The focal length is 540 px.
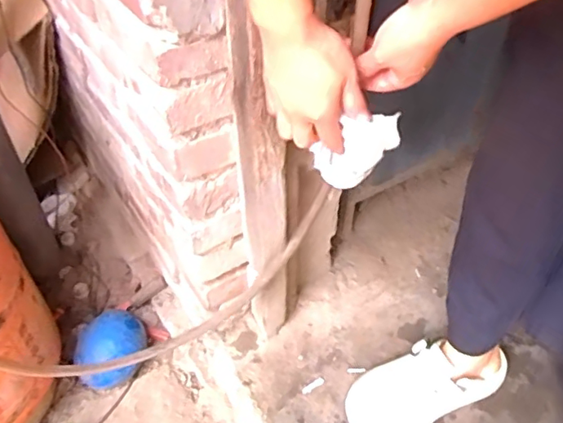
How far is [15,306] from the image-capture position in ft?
2.429

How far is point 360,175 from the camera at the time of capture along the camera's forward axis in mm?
563

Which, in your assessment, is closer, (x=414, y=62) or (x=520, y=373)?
(x=414, y=62)

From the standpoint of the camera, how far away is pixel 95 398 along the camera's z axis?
904 mm

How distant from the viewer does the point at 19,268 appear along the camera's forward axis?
0.760 meters

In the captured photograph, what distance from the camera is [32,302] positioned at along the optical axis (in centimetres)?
78.0

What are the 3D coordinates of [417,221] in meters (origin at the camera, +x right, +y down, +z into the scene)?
(0.269, 0.020, 1.064)

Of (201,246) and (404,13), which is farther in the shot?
(201,246)

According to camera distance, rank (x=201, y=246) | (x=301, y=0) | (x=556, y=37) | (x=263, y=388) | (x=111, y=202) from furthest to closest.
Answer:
(x=111, y=202) > (x=263, y=388) > (x=201, y=246) > (x=556, y=37) > (x=301, y=0)

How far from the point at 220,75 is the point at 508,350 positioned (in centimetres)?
63.1

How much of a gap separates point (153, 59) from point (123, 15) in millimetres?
67

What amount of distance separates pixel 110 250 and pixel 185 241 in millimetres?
440

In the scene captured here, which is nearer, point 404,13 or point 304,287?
point 404,13

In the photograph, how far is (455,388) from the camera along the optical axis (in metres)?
0.748

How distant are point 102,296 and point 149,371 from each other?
8.23 inches

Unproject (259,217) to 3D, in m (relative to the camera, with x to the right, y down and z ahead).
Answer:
(-0.028, 0.008, 0.677)

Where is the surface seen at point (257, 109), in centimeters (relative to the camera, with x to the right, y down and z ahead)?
(-2.5, -10.6, 56.3)

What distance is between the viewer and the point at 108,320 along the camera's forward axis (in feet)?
3.008

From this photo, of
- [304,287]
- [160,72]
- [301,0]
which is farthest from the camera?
[304,287]

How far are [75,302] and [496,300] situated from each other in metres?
0.771

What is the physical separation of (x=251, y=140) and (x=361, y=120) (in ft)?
0.434

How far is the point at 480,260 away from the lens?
64.8 centimetres

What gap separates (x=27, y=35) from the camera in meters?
0.882
